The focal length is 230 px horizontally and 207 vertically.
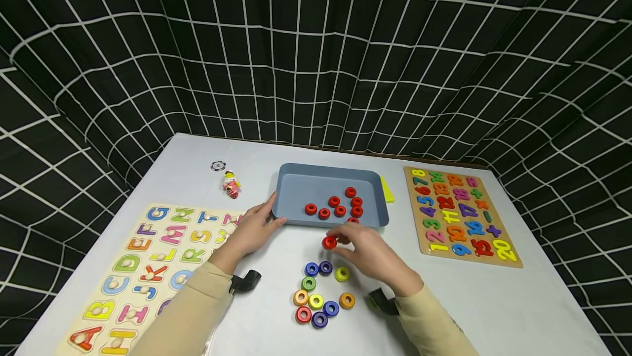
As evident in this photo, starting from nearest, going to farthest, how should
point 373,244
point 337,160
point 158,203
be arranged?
point 373,244, point 158,203, point 337,160

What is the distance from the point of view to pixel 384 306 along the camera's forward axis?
15.47 inches

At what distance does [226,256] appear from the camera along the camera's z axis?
0.406m

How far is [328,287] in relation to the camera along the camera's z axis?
18.14 inches

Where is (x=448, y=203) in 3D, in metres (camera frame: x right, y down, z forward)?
(0.369, 0.077, 0.627)

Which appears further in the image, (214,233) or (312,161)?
(312,161)

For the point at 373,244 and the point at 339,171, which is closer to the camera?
the point at 373,244

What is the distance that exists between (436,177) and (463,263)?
0.891 ft

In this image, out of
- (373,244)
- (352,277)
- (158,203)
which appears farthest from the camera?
(158,203)

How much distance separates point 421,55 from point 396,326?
59.8 cm

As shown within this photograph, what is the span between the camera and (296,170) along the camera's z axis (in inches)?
25.37

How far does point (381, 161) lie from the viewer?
2.380 feet

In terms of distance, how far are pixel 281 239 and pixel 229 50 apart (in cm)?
46.4

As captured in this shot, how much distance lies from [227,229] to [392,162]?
0.518m

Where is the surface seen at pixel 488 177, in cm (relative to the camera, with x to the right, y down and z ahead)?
(54.3, -0.3, 71.7)

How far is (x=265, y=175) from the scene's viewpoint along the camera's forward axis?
63.9 cm

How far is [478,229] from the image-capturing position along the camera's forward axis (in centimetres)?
58.1

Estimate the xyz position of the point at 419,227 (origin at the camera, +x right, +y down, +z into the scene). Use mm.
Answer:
(264, 134, 570)

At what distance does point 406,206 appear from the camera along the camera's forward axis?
24.10 inches

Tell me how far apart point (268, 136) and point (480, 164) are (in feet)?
2.271

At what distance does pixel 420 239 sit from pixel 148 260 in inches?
22.74

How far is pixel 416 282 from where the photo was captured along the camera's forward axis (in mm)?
350

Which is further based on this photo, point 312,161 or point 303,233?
point 312,161
